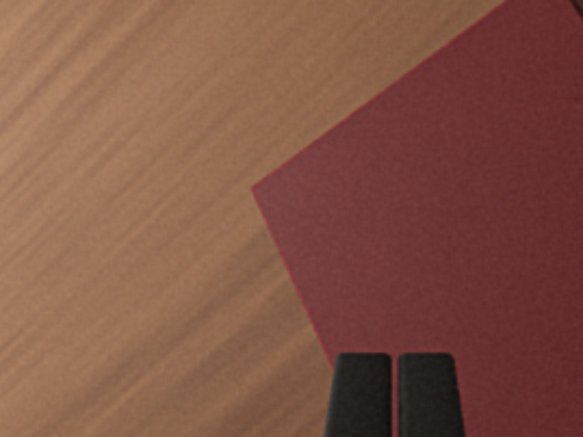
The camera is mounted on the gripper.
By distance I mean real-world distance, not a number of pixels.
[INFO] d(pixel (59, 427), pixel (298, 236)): 13.2cm
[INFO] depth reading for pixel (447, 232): 15.1cm
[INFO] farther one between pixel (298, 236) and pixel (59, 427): pixel (59, 427)
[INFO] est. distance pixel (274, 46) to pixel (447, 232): 11.0cm
